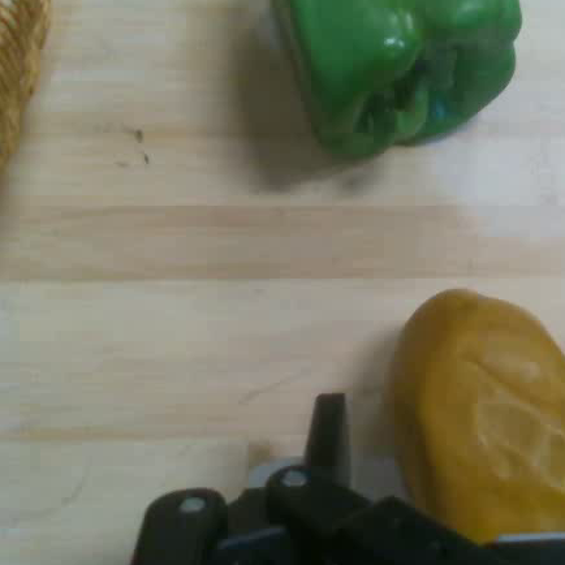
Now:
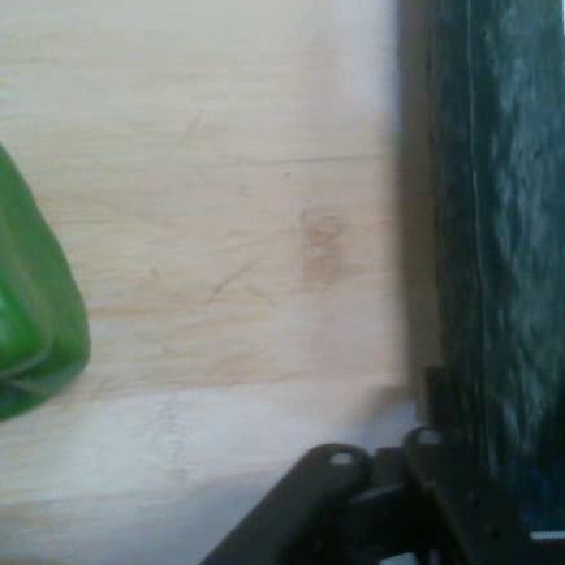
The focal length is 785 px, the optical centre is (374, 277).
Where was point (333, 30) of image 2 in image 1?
out of view
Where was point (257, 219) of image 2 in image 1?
out of view
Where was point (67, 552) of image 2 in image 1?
[468, 244]
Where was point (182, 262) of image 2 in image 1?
[552, 43]
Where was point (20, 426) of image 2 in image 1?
[433, 150]
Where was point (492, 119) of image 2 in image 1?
out of view
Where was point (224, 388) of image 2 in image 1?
out of view
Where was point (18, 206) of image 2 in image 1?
out of view
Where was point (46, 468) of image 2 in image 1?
[452, 182]
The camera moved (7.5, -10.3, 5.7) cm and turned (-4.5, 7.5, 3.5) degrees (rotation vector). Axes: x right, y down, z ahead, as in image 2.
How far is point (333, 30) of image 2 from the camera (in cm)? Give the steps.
Match in image 1: out of view, so can't triangulate
Estimated depth ≈ 24.2 cm
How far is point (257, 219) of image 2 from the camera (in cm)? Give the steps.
Match in image 1: out of view, so can't triangulate
Estimated depth ≈ 22.8 cm
